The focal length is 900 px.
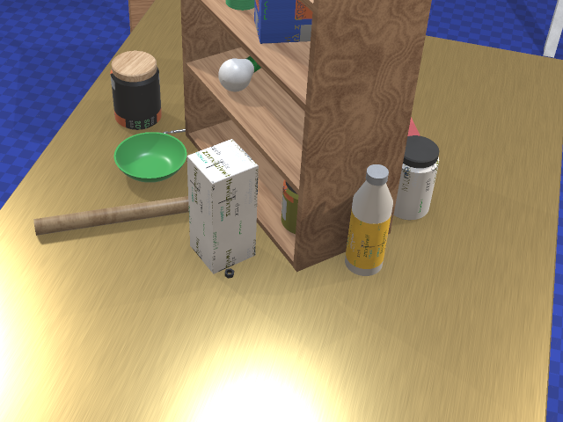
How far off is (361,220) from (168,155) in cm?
39.9

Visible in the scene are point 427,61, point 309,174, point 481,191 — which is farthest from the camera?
point 427,61

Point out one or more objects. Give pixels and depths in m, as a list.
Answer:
- hammer (111,215): 1.368 m
- bowl (150,156): 1.500 m

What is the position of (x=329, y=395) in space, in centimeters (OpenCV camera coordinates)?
(6.2, 24.0, 117.2)

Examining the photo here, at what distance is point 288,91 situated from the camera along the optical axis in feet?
3.816

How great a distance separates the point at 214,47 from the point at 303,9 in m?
0.284

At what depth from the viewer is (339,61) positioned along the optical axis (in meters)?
1.099

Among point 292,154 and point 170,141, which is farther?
point 170,141

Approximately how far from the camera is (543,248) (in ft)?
4.555

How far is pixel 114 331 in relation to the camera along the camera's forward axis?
1.234 meters

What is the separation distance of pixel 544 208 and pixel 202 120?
584mm

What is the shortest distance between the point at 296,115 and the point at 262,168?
0.157m

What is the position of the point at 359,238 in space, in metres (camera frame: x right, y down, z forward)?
(0.111, 0.039, 1.282)

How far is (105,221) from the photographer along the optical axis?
1.368m

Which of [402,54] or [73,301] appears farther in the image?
[73,301]

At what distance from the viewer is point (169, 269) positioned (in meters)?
1.322

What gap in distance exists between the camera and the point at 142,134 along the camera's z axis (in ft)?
4.912

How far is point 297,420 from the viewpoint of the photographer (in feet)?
3.745
